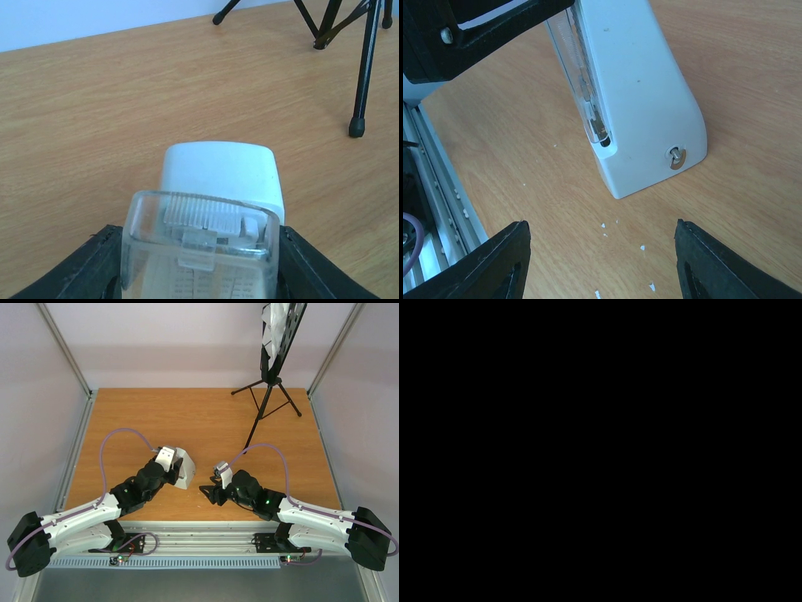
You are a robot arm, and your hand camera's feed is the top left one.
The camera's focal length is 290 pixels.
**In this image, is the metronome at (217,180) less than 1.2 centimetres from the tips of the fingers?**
No

